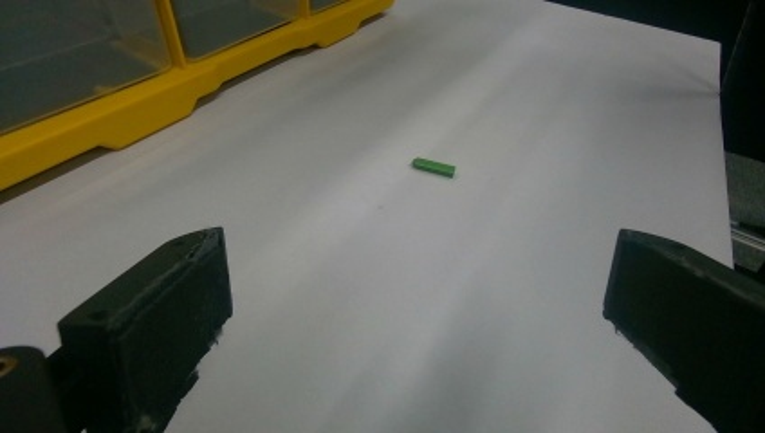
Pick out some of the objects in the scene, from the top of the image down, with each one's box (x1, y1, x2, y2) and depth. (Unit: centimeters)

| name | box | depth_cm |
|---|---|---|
| yellow storage bin | [0, 0, 393, 189] | 20.3 |
| green rectangular block | [411, 157, 456, 179] | 23.5 |

